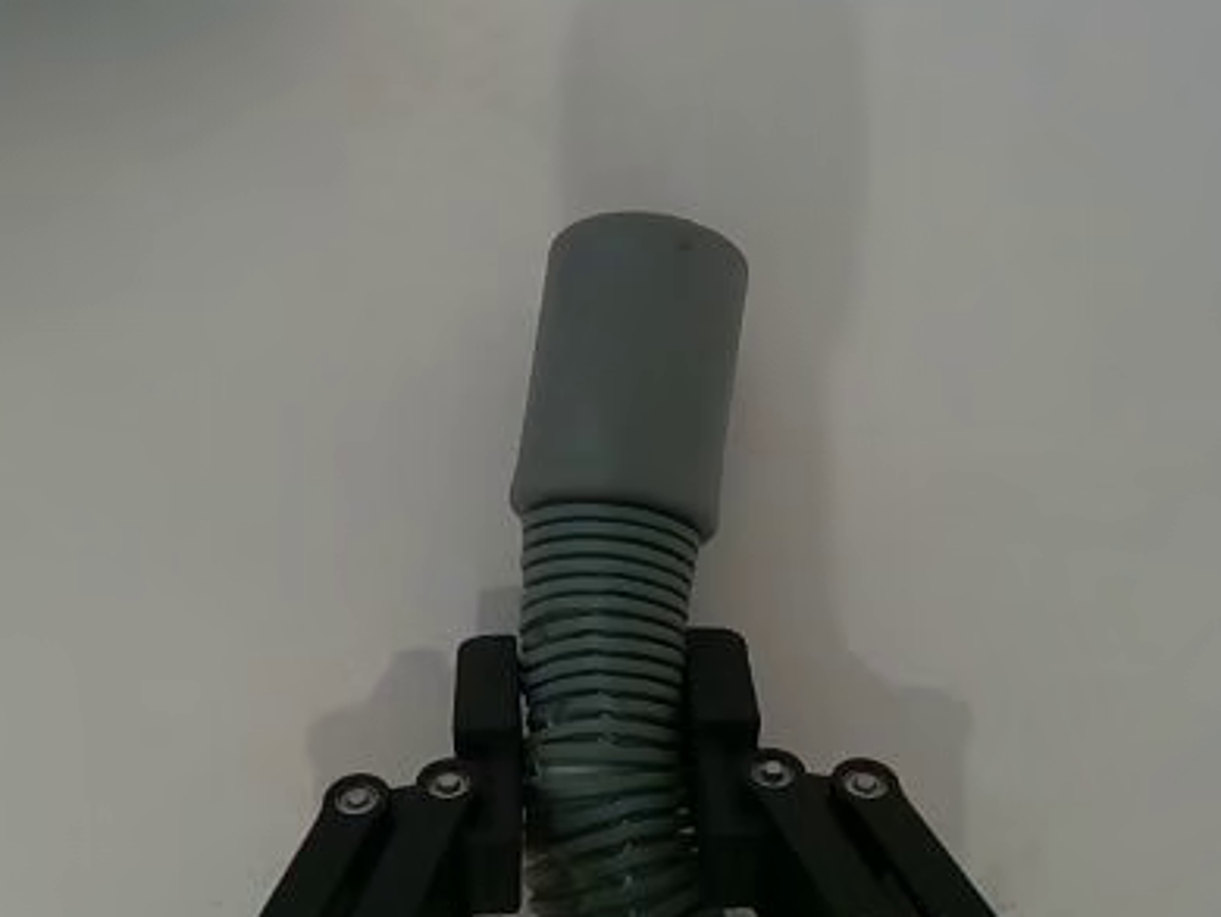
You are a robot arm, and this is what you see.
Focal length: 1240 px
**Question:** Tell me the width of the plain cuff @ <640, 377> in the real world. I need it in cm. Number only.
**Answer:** 2.7

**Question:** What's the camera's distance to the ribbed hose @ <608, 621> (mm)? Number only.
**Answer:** 160

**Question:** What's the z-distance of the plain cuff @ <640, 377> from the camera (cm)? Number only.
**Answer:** 16.3

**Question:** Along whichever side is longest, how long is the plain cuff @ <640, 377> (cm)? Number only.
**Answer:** 4.0

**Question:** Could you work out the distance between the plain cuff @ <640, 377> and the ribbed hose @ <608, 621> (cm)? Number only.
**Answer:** 3.3

